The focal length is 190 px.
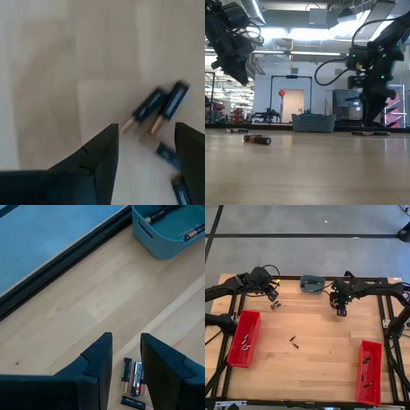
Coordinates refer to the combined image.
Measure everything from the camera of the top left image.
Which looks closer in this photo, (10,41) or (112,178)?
(112,178)

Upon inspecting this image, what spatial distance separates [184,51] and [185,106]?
0.137 feet

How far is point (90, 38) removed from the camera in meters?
0.14

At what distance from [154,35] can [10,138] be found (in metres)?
0.13

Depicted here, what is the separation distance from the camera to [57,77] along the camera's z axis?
0.465ft

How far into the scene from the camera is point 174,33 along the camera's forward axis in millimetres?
132

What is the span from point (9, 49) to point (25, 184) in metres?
0.13

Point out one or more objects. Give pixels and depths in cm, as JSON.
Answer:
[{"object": "batteries", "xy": [161, 108], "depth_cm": 13.2}]

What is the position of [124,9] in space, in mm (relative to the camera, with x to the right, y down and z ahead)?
(16, -68, 135)

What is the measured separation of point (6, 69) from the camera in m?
0.14

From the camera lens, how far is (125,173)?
5.52 inches

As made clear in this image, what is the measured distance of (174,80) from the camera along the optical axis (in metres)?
0.13

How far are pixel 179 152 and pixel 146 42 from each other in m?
0.08

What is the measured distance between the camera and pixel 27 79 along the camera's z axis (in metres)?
0.14

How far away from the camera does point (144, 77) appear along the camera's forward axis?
136 millimetres

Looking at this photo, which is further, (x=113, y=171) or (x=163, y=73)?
(x=163, y=73)

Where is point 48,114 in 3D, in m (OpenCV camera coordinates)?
(-0.039, 0.009, 0.144)
